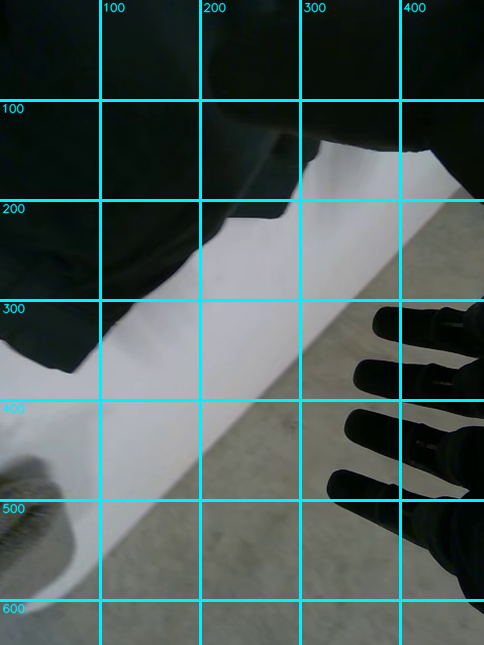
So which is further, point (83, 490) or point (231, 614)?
Point (231, 614)
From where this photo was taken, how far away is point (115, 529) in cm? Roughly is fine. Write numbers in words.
Fifty-nine centimetres
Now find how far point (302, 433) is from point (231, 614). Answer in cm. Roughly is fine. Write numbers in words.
Twenty-seven centimetres
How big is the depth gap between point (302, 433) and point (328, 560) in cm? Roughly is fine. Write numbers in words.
Nine centimetres
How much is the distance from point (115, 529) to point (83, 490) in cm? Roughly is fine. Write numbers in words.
Eighteen centimetres
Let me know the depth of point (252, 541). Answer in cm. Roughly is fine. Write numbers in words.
Sixty centimetres
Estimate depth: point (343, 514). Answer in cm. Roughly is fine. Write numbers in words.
Sixty centimetres
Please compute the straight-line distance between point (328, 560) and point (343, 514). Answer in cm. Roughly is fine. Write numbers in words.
Seven centimetres
